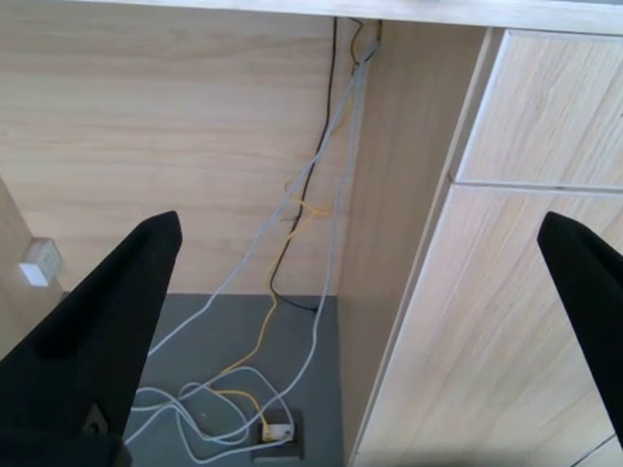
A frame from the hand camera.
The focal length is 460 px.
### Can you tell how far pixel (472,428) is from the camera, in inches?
About 27.9 in.

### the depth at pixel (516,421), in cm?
About 69.0 cm.

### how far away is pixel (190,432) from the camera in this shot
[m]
About 1.002 m.

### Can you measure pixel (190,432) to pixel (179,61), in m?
About 0.729 m.

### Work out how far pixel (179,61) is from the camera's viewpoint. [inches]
About 31.6 in.

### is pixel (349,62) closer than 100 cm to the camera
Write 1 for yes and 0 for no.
1

